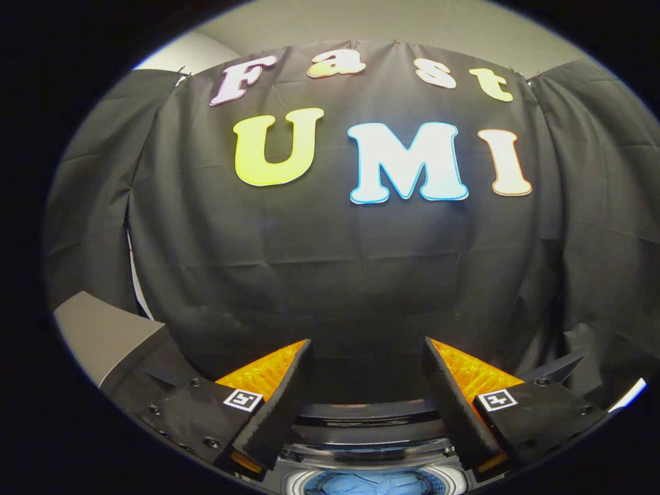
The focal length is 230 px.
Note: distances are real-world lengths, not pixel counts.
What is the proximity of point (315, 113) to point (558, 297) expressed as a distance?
111.3 cm

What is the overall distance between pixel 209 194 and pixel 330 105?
51.8cm

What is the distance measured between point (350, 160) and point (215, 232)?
0.500m

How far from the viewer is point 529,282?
547 millimetres

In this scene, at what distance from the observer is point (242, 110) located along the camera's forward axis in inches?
25.55

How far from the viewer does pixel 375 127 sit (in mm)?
585

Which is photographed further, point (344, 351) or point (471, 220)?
point (344, 351)

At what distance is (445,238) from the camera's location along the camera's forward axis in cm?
58.5

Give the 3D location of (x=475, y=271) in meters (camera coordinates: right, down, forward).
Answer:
(0.439, 0.081, 0.579)

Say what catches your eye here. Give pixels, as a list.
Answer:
- washing machine [368,450]

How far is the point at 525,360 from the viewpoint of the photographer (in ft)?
1.740

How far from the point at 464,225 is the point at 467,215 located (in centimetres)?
3.7

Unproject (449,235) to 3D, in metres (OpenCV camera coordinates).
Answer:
(0.340, -0.043, 0.582)

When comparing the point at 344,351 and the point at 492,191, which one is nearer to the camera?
the point at 492,191

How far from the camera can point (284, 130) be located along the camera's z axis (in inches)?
25.25

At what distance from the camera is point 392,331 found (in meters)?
0.643

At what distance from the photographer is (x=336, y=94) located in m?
0.603
